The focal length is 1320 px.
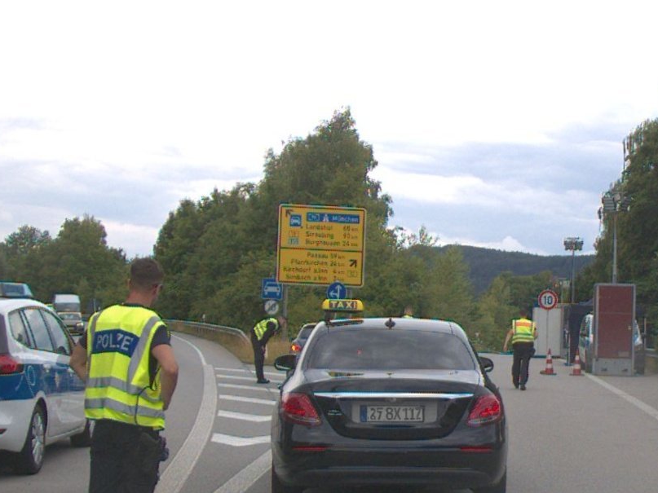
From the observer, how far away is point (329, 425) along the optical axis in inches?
371

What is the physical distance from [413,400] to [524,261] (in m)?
31.4

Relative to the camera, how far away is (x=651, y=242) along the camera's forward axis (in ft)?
192

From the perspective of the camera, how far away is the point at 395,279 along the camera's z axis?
198 ft

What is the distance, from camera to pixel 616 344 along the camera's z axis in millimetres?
39339

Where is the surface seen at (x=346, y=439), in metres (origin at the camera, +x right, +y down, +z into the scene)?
(0.12, 1.30, 9.31)

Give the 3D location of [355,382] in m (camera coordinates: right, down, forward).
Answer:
(0.19, 0.91, 9.26)

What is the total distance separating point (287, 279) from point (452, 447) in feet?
137

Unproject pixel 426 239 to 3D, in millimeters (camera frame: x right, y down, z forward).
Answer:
(5180, -376, 70268)

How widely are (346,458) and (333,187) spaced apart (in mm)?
70971

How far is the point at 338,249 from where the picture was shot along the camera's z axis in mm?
50859

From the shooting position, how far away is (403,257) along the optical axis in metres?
62.8

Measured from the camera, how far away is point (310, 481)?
9.27 m

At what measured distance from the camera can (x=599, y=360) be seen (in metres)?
39.3

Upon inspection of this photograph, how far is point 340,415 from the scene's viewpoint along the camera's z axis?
9.36 meters
